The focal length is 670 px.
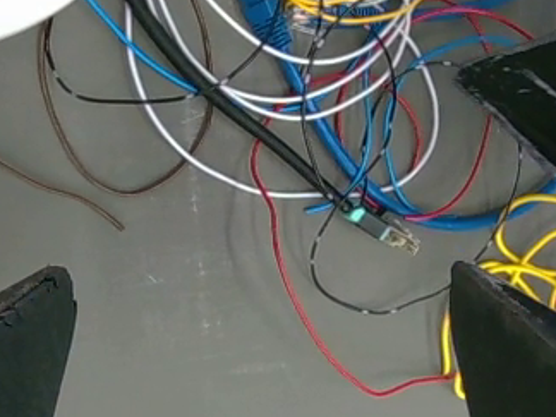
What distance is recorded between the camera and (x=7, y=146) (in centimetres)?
24.8

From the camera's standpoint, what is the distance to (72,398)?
0.268 m

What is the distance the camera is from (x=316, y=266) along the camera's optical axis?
12.33 inches

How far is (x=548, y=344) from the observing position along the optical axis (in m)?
0.099

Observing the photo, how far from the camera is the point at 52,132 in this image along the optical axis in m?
0.255

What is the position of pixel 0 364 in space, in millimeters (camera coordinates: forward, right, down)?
(107, -45, 25)

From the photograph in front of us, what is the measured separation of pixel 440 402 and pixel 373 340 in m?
0.057

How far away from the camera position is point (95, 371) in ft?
0.889

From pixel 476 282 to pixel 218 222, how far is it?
0.170 metres

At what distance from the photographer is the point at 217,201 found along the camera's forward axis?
288 mm

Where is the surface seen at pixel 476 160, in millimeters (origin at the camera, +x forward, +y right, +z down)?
(349, 102, -25)

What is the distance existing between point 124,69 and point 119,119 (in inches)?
0.79

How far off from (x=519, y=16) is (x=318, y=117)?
139 millimetres

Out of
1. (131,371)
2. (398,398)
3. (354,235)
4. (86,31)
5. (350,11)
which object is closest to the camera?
(86,31)

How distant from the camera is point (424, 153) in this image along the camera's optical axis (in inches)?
13.15

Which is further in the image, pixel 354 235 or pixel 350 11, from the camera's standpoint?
pixel 354 235

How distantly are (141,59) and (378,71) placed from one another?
0.378 feet

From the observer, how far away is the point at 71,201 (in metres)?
0.261

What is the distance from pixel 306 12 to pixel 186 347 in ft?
0.502

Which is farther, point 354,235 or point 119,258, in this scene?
point 354,235

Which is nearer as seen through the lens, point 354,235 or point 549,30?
point 354,235

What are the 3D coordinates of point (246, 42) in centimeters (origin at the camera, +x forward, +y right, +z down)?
(28.6, -1.4, -7.1)

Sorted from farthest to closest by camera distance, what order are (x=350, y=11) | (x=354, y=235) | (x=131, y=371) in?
1. (x=354, y=235)
2. (x=350, y=11)
3. (x=131, y=371)
